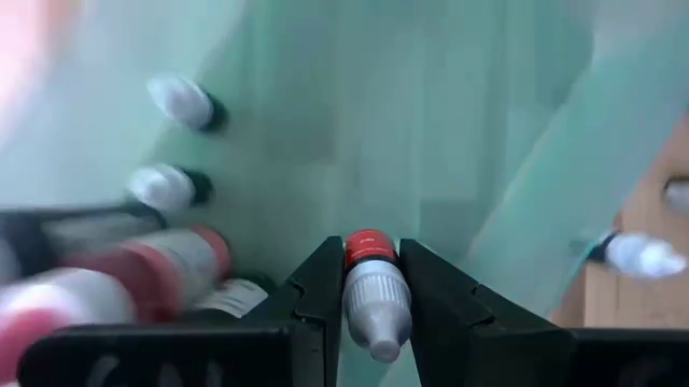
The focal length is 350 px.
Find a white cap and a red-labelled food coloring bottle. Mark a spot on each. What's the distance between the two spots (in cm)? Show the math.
White cap: at (180, 98), depth ≈ 14.1 cm
Red-labelled food coloring bottle: at (377, 296), depth ≈ 7.8 cm
Offset in the image plane ≈ 9.7 cm
Depth offset = 14.1 − 7.8 = 6.3 cm
Distance = √(offset in the image plane² + depth offset²) = √(9.7² + 6.3²) = 11.6 cm
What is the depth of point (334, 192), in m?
0.18
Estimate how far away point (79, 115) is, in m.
0.18
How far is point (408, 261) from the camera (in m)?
0.09
